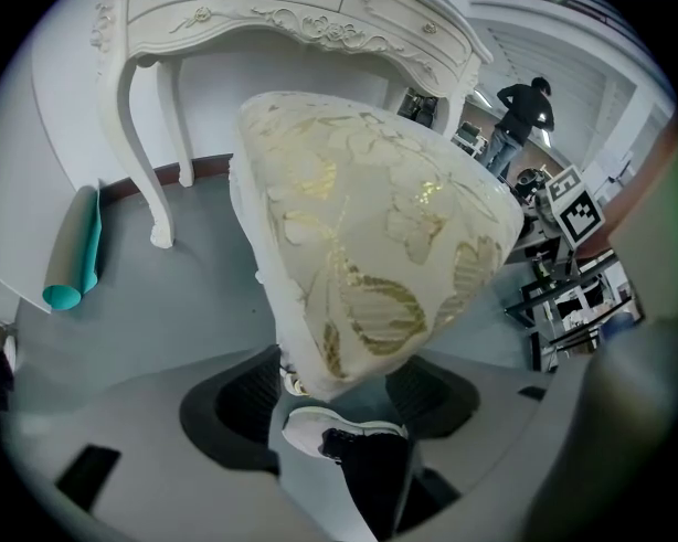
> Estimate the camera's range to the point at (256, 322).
Roughly 39.1 centimeters from the viewpoint.
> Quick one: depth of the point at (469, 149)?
It's about 308.4 centimeters away.
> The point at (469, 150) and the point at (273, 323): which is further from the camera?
Probably the point at (469, 150).
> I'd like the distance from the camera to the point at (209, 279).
I'd say 41.1 centimeters.
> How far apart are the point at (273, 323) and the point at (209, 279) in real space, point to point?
That's roughly 23.6 centimeters.
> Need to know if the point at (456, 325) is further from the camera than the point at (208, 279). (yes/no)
yes
